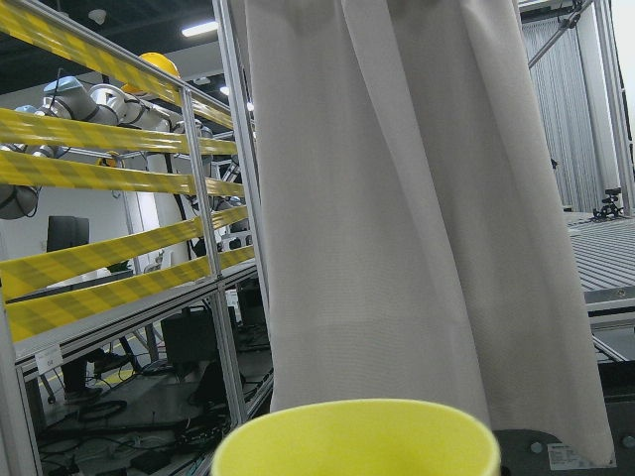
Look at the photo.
1. Can you tell me which is farther away, the surface at [189, 183] or the surface at [546, 348]?
The surface at [189, 183].
2. What's the range from the camera to the surface at [132, 107], in meters?
1.90 m.
3. Given the surface at [366, 406] and the surface at [210, 303], return the one farther from the camera.
The surface at [210, 303].
